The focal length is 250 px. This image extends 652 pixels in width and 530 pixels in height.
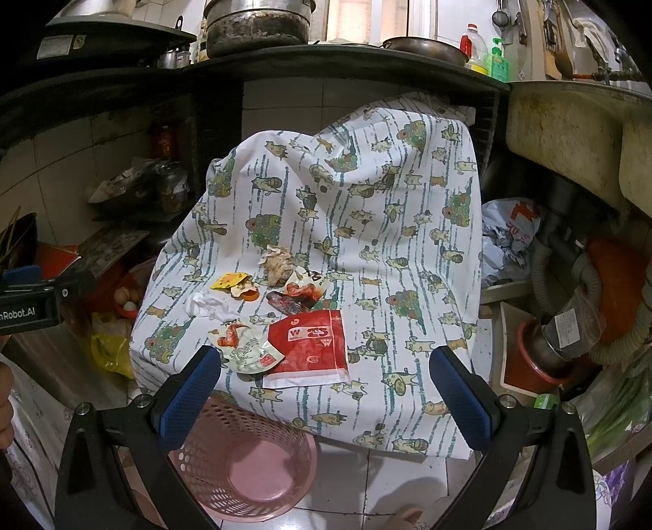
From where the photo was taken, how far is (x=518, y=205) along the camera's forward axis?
487mm

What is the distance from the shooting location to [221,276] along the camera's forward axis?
46.1 centimetres

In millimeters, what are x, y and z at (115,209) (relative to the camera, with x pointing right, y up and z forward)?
(-609, 189, 517)

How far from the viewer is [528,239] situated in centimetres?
46.9

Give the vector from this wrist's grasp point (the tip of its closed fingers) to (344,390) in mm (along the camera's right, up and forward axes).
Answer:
(22, -108, 161)

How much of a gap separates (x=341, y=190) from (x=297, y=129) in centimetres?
52.2

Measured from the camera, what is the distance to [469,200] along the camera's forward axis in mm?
448

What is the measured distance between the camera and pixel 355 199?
0.410 m

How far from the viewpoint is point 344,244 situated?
486 millimetres

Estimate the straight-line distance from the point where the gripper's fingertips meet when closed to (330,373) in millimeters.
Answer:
194

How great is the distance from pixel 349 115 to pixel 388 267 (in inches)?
14.29

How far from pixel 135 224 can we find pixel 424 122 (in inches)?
31.74

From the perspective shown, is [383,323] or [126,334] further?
[126,334]

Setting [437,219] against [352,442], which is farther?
[437,219]

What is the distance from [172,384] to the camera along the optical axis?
0.073m

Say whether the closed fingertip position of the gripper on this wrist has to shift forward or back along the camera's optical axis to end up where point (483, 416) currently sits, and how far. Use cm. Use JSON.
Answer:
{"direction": "back", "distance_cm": 7.0}

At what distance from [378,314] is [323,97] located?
710 millimetres

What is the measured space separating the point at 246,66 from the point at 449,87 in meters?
0.528

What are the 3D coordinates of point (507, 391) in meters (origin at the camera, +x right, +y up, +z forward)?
(0.380, -0.246, 0.380)

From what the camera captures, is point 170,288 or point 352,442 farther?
point 170,288

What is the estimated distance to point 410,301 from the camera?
0.439 m

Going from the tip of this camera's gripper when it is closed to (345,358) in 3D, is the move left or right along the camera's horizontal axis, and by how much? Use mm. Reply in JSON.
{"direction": "right", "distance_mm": 24}

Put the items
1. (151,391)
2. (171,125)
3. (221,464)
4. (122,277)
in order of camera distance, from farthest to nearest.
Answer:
1. (171,125)
2. (122,277)
3. (221,464)
4. (151,391)

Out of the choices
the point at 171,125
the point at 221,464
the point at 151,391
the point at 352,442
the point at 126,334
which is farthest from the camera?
the point at 171,125

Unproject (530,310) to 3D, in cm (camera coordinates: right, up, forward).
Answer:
(65.3, -11.3, 59.6)

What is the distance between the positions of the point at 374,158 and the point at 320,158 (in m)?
0.097

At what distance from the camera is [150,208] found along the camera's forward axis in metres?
0.567
